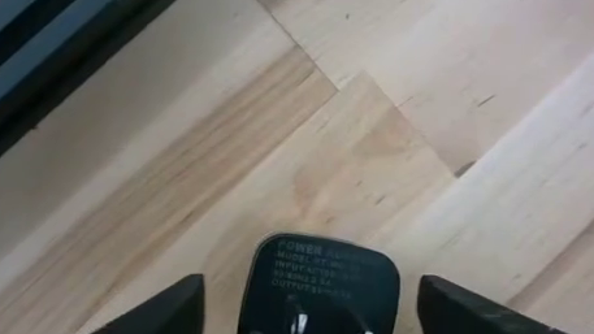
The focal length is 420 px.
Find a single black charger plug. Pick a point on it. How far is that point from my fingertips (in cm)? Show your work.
Where the fingertips would meet: pixel (314, 293), depth ≈ 11.0 cm
Single black charger plug: pixel (319, 312), depth ≈ 8.4 cm
Ahead = object depth - fingertip depth = 8.4 - 11.0 = -2.6 cm
Right of the fingertips ≈ -0.1 cm
Down from the fingertips ≈ -0.1 cm
Distance = √(ahead² + right² + down²) = √((-2.6)² + (-0.1)² + (-0.1)²) = 2.6 cm
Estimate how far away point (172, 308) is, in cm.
8.3
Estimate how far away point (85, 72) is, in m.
0.119
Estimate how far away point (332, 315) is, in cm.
8.4
